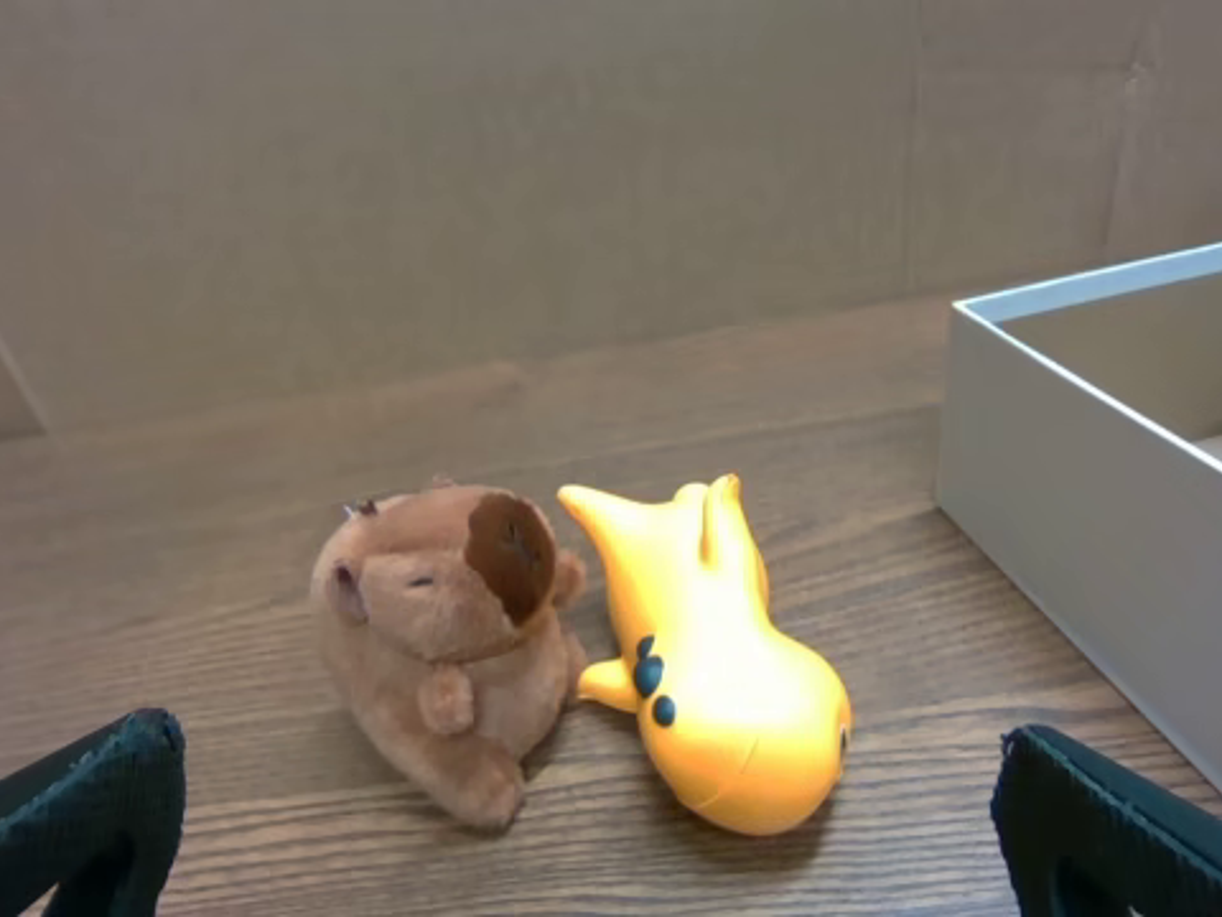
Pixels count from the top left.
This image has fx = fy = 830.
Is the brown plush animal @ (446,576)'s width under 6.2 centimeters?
No.
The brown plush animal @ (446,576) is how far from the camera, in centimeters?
About 24.6 centimeters.
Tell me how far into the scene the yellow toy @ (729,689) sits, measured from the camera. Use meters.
About 0.238 meters.
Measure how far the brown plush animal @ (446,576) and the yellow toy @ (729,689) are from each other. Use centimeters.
About 8.9 centimeters.
